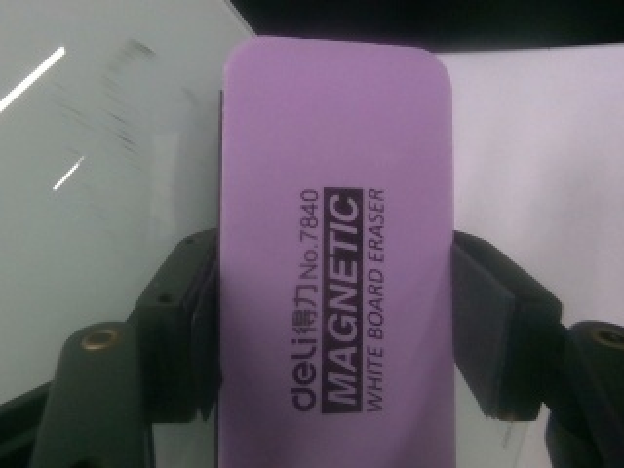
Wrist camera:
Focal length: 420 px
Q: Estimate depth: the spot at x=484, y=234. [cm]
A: 29.3 cm
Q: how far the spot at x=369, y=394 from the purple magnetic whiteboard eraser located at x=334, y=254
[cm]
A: 2.9 cm
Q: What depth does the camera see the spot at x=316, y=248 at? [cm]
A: 8.8 cm
